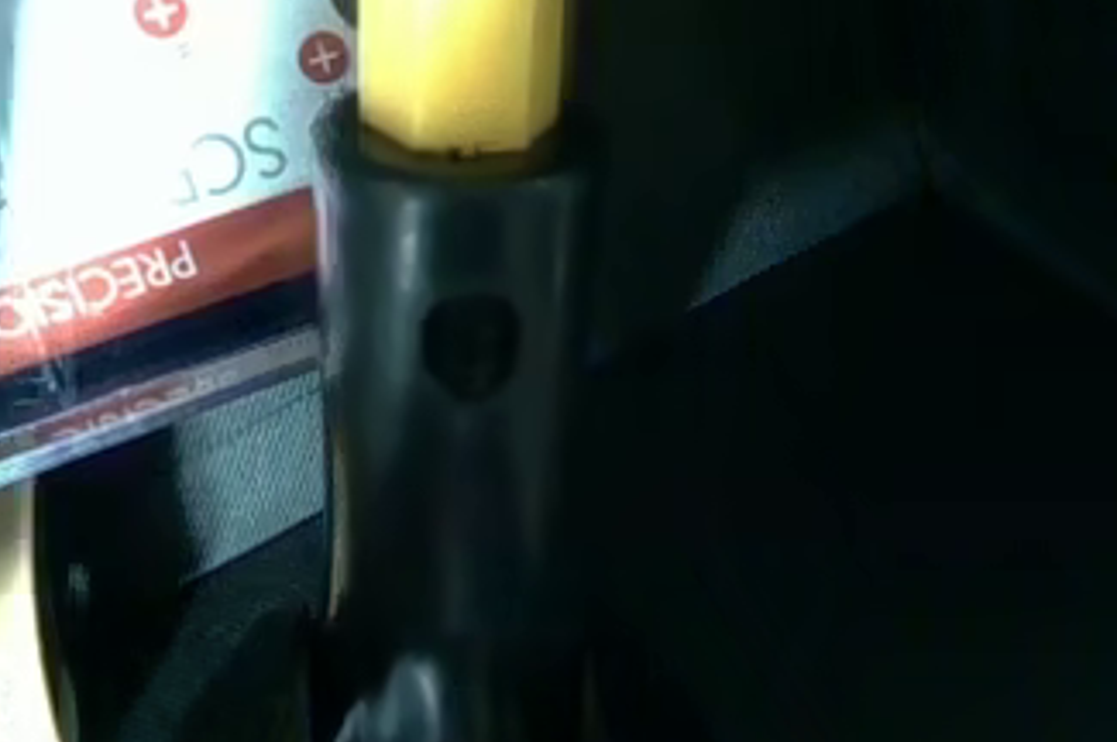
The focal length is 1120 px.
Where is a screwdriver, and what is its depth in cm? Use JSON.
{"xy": [458, 156], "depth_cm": 6.5}
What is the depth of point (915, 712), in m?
0.099
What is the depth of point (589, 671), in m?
0.082
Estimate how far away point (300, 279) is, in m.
0.092
